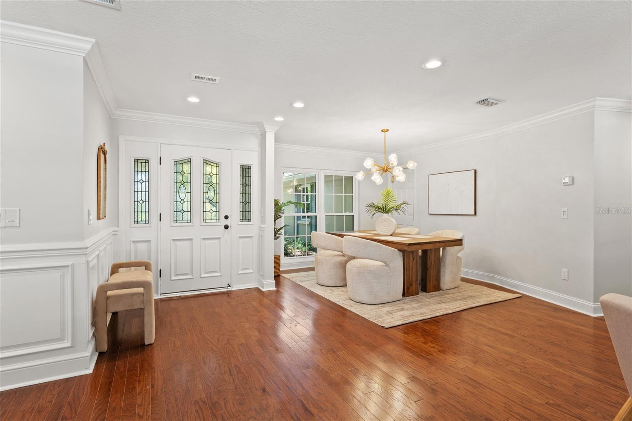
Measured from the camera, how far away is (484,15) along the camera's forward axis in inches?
81.7

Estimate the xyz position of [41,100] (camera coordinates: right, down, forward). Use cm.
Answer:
(-198, -80, 235)

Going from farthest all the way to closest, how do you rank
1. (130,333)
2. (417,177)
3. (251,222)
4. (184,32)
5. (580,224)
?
(417,177), (251,222), (580,224), (130,333), (184,32)

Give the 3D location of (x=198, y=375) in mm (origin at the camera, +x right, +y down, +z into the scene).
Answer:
(-867, 1219, 2396)

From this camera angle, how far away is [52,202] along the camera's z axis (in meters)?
2.38

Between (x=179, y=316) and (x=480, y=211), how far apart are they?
4.79m

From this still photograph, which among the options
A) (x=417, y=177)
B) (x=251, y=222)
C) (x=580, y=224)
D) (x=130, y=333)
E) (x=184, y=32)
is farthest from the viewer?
(x=417, y=177)

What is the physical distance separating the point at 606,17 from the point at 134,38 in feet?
10.5

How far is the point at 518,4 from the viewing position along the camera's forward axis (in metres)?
1.98

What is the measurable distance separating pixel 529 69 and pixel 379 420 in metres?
3.06

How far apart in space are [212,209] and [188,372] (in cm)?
264

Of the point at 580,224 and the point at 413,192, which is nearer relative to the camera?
the point at 580,224

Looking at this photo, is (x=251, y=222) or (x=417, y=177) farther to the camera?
(x=417, y=177)

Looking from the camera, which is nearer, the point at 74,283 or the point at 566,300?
the point at 74,283

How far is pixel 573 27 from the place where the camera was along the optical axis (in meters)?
2.21

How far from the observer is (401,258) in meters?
4.31

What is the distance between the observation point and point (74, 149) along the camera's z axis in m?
2.45

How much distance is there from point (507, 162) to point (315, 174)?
135 inches

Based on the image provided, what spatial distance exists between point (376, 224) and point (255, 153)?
2.24 meters

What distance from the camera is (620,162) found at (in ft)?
12.7

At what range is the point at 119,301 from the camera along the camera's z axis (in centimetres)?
277

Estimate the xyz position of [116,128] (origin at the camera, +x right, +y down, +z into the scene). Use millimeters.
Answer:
(-2551, -1049, 4160)

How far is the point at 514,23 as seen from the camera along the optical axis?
2.17m
